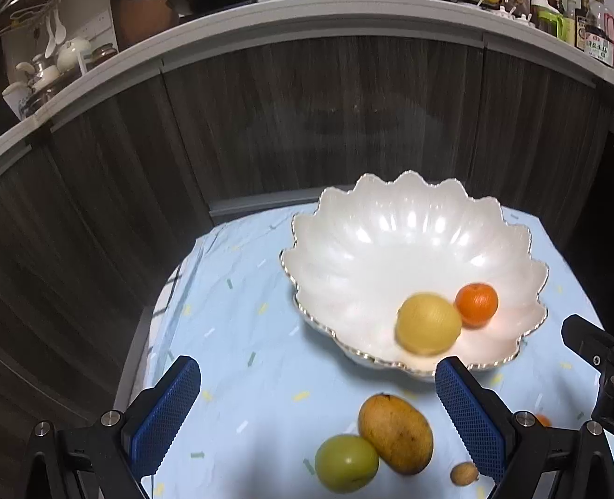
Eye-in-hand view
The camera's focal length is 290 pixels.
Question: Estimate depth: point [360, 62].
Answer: 40.5 centimeters from the camera.

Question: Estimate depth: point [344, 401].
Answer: 22.5 centimeters from the camera.

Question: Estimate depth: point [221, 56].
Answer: 39.3 centimeters from the camera.

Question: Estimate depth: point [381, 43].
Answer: 37.7 centimeters from the camera.

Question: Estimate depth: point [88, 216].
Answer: 59.7 centimeters from the camera.

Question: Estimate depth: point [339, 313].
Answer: 28.1 centimeters from the camera.

